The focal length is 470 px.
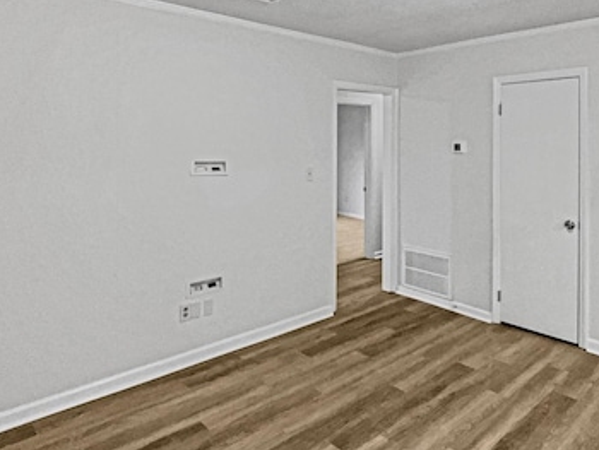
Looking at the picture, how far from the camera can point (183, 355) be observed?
3.60 meters

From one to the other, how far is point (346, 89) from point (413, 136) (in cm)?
89

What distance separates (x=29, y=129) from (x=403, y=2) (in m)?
2.49

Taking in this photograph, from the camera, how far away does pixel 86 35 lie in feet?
9.47

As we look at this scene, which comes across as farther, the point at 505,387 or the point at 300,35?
the point at 300,35

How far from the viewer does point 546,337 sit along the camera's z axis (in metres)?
3.96

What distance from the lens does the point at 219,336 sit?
3791 millimetres

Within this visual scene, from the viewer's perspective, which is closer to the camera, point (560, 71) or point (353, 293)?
point (560, 71)

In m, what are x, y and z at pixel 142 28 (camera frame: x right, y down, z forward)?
(-1.06, -1.36, 3.11)

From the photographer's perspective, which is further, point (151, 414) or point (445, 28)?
point (445, 28)

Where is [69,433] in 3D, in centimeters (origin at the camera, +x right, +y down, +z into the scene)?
(-129, 115, 287)

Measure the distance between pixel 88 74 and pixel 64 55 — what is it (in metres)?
0.17

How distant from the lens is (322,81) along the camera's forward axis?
4.19 m

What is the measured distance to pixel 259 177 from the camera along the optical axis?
388 cm

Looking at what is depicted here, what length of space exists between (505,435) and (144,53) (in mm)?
3256

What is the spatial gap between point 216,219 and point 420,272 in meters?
2.38

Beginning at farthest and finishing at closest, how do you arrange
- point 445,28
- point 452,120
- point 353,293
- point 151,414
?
point 353,293
point 452,120
point 445,28
point 151,414

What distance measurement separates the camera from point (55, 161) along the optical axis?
2878 mm

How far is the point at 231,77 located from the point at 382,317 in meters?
2.59

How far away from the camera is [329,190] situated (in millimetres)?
4411

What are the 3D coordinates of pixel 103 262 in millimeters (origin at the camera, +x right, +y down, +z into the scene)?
(-1261, 221, 3149)

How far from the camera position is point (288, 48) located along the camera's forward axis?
3.91m

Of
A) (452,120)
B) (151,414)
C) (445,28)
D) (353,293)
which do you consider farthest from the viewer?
(353,293)
